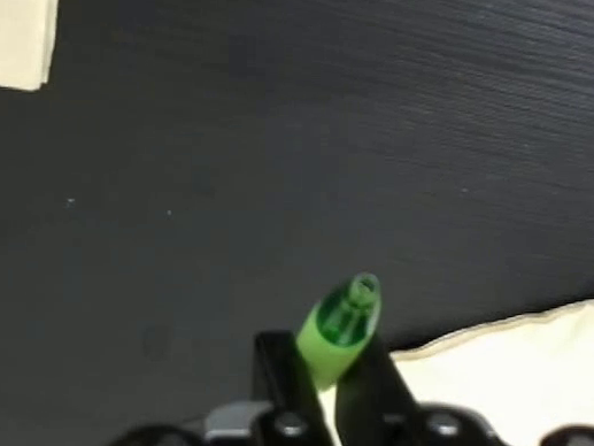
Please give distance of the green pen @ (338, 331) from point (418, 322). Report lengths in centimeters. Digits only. 22.1
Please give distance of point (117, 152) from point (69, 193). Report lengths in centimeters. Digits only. 2.4
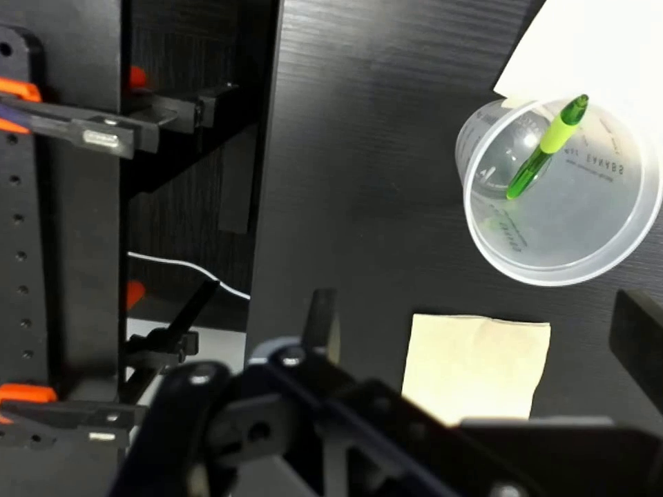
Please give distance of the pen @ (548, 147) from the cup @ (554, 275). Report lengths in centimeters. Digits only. 6.4
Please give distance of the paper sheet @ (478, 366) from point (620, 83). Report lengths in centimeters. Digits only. 22.4
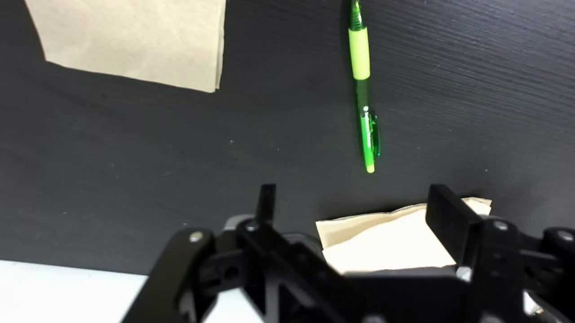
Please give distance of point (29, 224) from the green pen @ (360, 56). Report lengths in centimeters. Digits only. 33.7
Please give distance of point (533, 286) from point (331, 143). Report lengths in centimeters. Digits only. 16.2
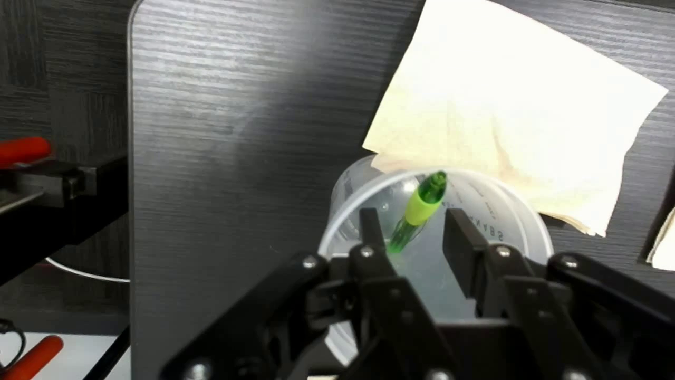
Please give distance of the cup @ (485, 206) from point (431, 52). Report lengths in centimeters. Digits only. 10.2
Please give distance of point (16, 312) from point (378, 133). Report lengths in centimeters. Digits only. 141.4
